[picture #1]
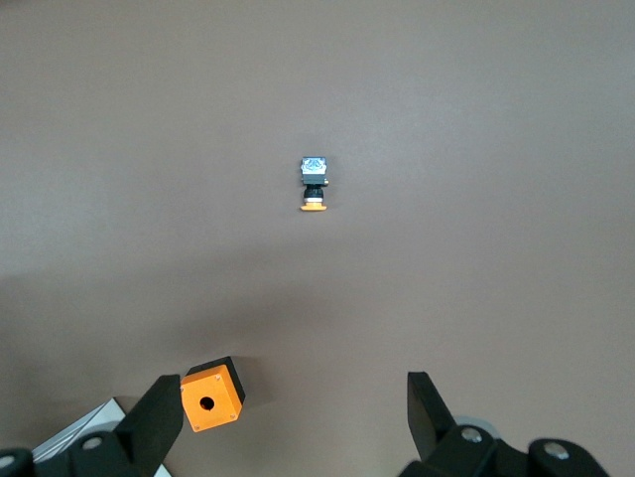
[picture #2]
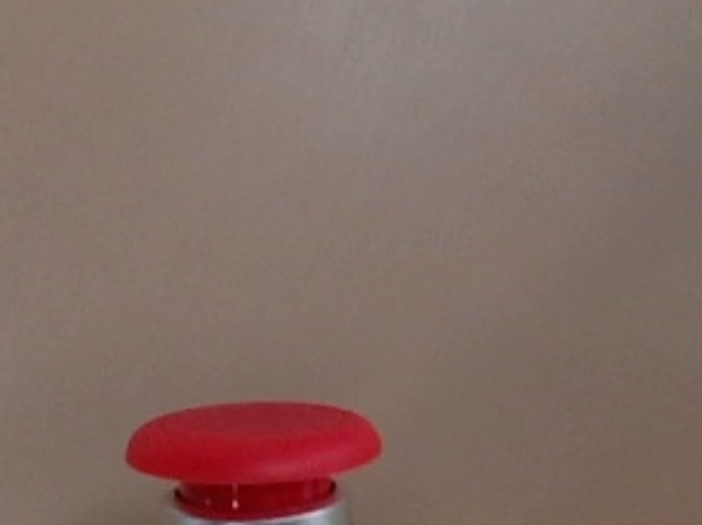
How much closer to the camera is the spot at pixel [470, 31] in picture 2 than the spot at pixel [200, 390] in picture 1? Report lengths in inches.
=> 5.5
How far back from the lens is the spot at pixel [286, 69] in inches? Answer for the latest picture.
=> 16.5
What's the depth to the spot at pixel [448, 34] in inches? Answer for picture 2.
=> 16.7
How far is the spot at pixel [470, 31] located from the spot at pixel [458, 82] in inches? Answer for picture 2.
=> 0.8
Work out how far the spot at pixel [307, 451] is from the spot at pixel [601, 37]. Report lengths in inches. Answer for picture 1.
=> 30.9
